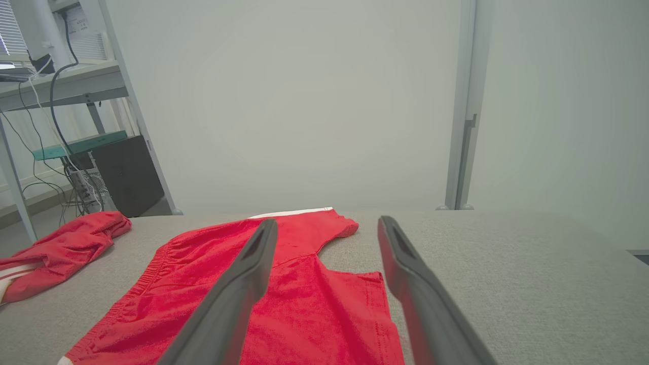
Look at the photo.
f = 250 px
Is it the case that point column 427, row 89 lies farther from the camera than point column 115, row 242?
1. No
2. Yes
2. Yes
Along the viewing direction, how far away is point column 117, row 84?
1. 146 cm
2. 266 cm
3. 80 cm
3. 80 cm
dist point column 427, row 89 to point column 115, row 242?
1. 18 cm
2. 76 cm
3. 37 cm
2. 76 cm
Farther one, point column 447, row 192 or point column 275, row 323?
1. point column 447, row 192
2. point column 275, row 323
1. point column 447, row 192
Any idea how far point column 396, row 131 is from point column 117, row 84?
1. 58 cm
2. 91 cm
2. 91 cm
